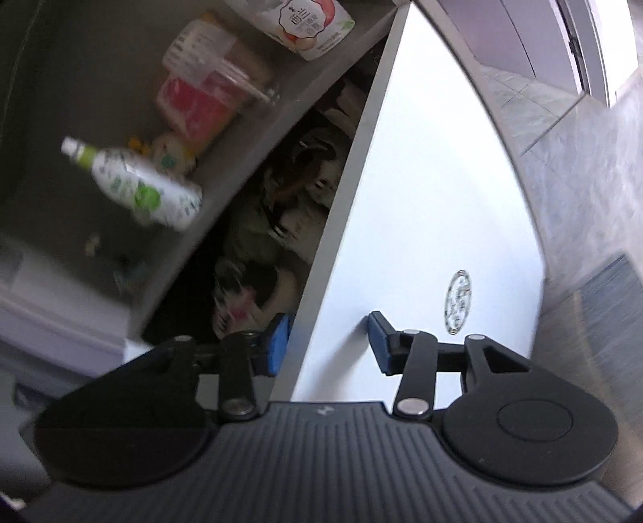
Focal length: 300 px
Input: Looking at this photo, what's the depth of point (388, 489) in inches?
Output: 1.5 inches
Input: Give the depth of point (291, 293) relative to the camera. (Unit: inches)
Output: 19.3 inches
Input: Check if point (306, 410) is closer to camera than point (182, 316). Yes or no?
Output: yes
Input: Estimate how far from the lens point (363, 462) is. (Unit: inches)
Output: 1.7 inches
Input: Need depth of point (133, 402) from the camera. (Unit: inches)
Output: 2.1 inches
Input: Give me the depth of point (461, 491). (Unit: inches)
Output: 1.4 inches
